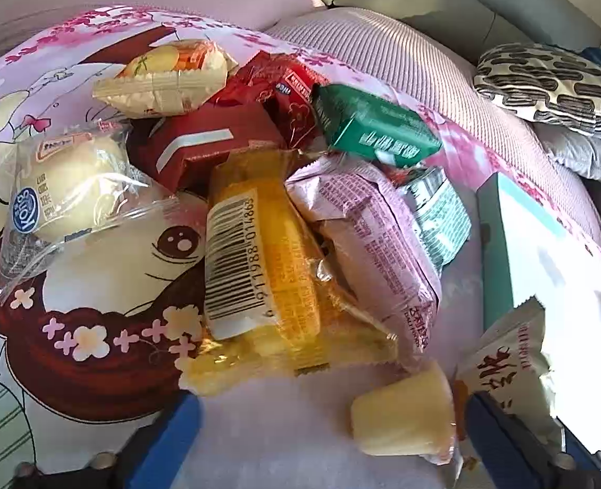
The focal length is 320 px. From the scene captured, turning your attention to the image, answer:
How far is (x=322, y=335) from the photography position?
10.9 centimetres

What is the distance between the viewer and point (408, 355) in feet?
0.418

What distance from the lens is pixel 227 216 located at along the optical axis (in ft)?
0.381

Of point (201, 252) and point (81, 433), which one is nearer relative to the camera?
point (81, 433)

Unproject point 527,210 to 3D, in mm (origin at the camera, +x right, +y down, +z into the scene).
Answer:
(213, -42, 251)

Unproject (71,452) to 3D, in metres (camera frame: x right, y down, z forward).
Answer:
(-0.091, 0.071, 0.080)

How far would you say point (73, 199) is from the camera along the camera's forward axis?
0.099m

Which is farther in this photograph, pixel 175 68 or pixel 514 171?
pixel 514 171

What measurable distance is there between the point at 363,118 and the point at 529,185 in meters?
0.324

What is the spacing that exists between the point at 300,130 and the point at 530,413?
7.74 inches

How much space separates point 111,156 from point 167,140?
0.046 meters

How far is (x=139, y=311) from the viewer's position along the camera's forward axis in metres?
0.124

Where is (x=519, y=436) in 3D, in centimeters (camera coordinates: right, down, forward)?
(6.4, 5.4, 6.5)

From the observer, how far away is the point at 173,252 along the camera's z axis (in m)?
0.145

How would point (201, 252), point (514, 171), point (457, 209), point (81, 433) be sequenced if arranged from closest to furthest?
point (81, 433) → point (201, 252) → point (457, 209) → point (514, 171)

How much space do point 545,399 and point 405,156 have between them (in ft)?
0.473

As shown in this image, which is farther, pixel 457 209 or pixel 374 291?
pixel 457 209

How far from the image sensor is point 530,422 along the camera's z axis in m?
0.091

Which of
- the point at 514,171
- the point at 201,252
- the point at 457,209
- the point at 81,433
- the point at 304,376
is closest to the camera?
the point at 81,433

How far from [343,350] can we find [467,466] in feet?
0.286

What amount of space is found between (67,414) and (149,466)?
0.185ft

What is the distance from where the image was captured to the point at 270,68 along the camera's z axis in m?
0.199

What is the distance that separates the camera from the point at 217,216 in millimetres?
119
